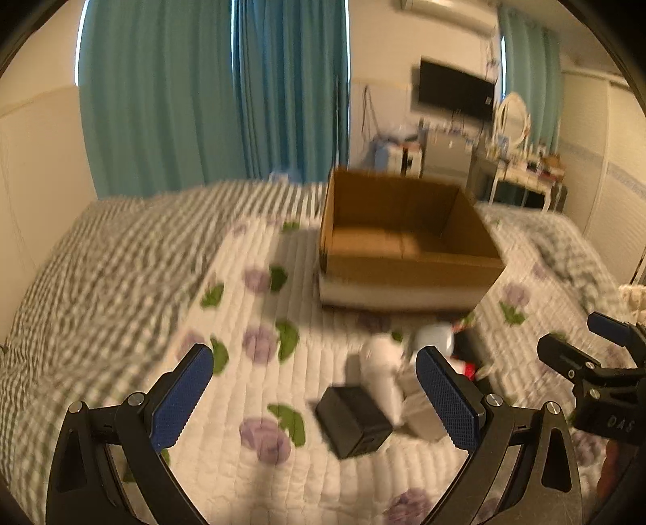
The range from the camera to the surface at (211, 98) is 4.1 ft.
Going straight from the surface at (489, 139) to the surface at (211, 98) covers 7.1 ft.
Measured in 3D, the distance from the surface at (247, 169) to the surface at (324, 111) is 2.8 ft.
The distance between the camera and the surface at (324, 111) comes out to 5.8 ft.
